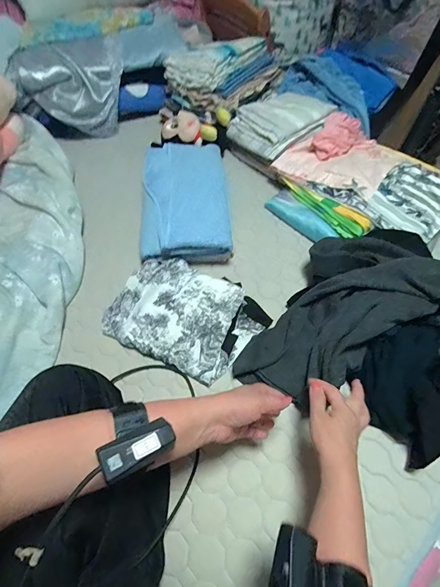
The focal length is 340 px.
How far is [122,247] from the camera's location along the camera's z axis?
4.181 feet

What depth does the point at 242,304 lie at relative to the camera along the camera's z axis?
25.05 inches

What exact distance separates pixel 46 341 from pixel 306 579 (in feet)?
1.68

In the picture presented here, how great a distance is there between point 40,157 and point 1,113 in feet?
0.50

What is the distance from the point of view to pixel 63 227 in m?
0.71

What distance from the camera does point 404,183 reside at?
0.78m

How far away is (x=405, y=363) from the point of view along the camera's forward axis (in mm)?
532

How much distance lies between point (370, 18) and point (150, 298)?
1252mm

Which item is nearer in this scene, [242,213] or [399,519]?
[399,519]

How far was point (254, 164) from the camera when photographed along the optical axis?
93.3 cm

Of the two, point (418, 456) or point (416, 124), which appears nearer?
point (418, 456)

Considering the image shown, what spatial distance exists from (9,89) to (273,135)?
65.3 centimetres

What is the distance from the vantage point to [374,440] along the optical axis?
0.54 m

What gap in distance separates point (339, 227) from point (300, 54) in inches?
39.67

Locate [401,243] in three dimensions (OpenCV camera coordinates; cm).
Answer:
(36.8, -10.0, 67.8)

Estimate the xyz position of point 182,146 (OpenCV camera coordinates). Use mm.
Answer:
(-95, -373, 851)

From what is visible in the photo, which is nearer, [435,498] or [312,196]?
[435,498]

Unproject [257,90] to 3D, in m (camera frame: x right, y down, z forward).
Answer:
(0.109, -0.583, 0.964)

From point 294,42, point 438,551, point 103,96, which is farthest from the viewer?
point 294,42

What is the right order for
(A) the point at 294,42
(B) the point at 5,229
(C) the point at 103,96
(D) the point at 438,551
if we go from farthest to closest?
(A) the point at 294,42 > (C) the point at 103,96 > (B) the point at 5,229 > (D) the point at 438,551

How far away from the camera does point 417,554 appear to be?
465 millimetres

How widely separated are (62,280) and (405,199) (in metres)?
0.75

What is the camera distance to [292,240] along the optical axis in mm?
783
